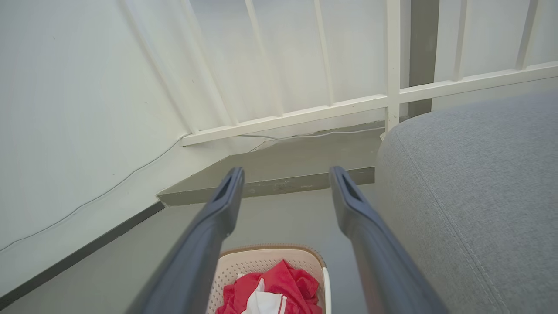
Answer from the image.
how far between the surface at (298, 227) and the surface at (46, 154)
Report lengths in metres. Approximately 0.888 m
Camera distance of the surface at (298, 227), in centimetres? Approximately 68.2 cm
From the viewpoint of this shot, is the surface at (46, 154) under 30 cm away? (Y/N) N
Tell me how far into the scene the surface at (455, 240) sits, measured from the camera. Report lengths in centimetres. Approximately 22.4 cm
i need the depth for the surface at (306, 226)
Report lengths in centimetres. Approximately 67.4 cm
